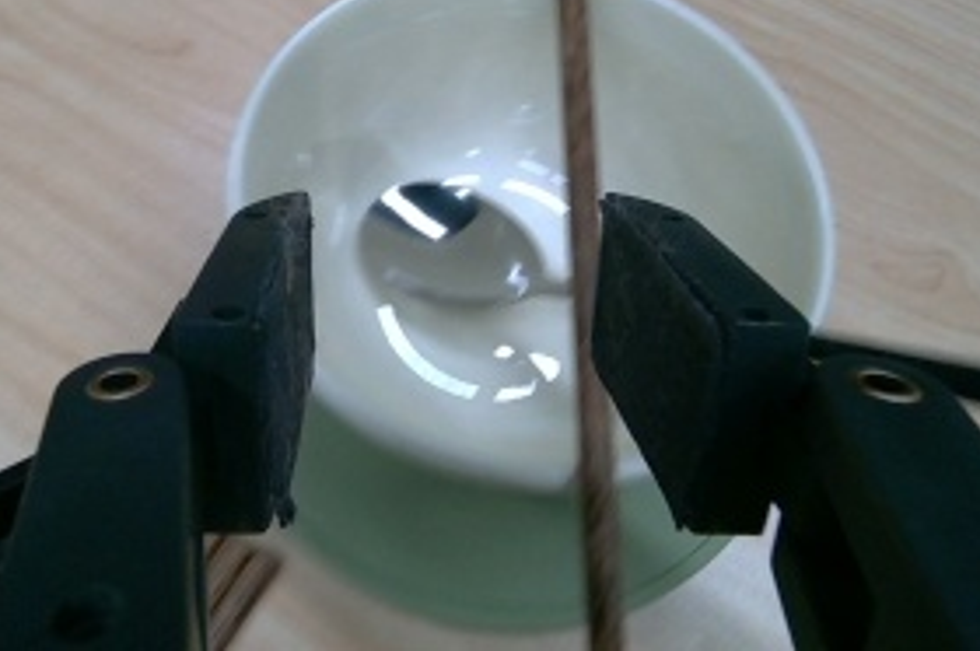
The distance from the camera to the metal spoon near [442, 246] is one hundred ninety-seven millimetres.
Edge to edge, the metal spoon near [442, 246] spans forty-four millimetres.
Measured point to point, the thin brown chopstick near [610, 607] and the white bowl near [407, 92] are one hundred thirty-six millimetres apart.
